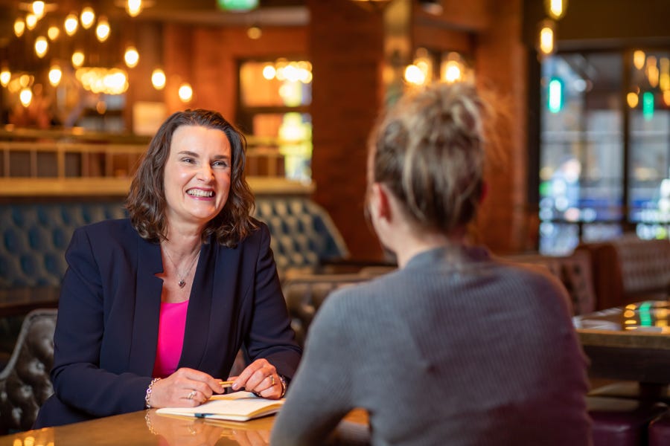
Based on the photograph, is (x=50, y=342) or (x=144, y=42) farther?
(x=144, y=42)

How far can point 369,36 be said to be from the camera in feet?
33.0

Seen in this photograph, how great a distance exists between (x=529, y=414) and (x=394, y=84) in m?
9.10

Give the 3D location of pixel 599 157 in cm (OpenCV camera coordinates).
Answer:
(370, -91, 1323)

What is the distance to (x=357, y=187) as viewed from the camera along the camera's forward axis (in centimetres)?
1002

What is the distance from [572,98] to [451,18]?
9.44ft

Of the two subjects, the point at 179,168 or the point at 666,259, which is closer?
the point at 179,168

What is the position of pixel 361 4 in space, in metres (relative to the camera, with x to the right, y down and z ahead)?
(0.17, -1.43, 6.18)

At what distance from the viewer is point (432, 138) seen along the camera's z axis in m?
1.24

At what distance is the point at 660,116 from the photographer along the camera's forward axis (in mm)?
12883

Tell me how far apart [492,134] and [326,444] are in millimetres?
493

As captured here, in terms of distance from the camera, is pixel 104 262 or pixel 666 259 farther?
pixel 666 259

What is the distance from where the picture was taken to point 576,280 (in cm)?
535

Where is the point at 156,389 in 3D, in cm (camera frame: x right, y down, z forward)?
(-38, 36, 202)

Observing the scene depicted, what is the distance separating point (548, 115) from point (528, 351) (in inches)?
501

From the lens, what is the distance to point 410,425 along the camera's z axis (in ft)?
3.98

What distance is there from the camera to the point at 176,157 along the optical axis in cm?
238

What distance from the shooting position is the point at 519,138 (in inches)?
499

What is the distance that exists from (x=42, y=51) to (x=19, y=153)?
3.54 m

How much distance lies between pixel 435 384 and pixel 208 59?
14.7m

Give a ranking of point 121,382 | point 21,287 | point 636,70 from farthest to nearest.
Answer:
1. point 636,70
2. point 21,287
3. point 121,382

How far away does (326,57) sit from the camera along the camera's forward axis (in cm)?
1020

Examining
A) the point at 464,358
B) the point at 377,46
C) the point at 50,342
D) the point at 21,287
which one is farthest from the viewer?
the point at 377,46
